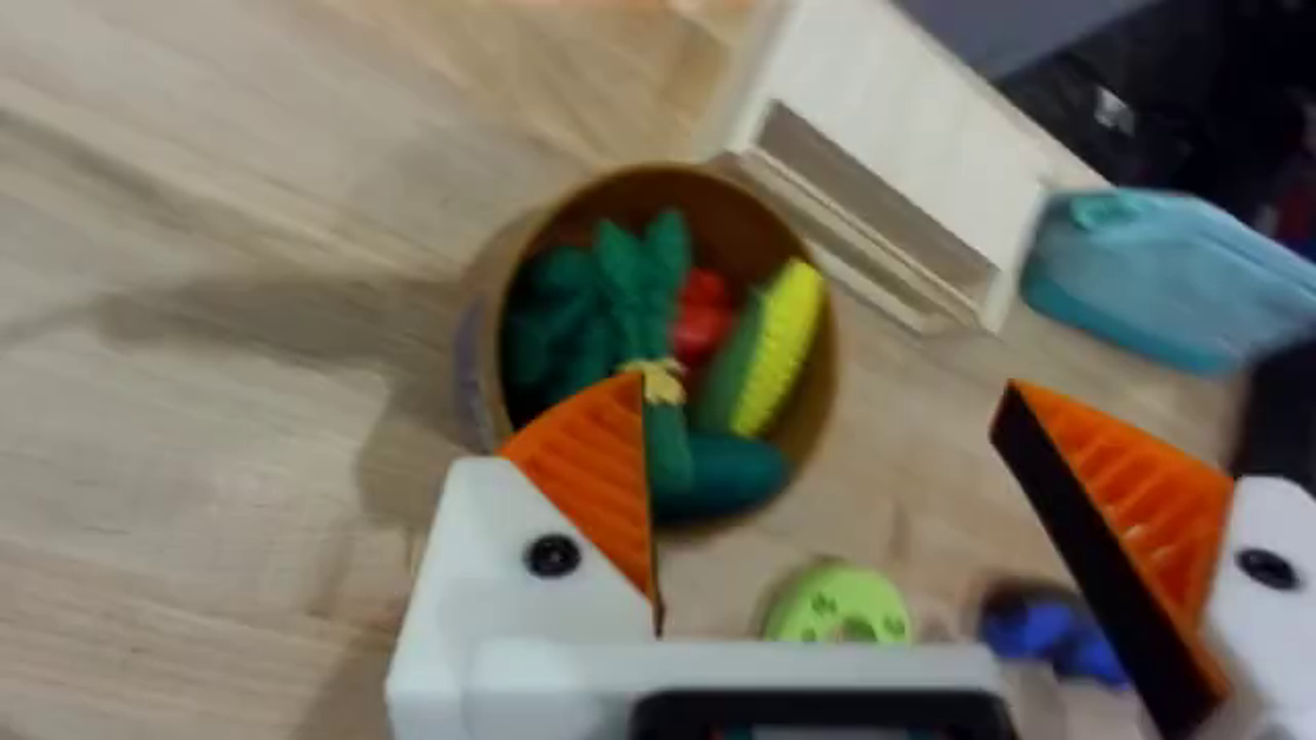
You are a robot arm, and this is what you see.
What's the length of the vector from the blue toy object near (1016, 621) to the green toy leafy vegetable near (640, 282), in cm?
33.2
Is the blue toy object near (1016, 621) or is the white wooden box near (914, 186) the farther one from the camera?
blue toy object
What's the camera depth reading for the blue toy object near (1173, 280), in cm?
44.2
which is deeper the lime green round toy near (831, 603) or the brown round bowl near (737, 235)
lime green round toy
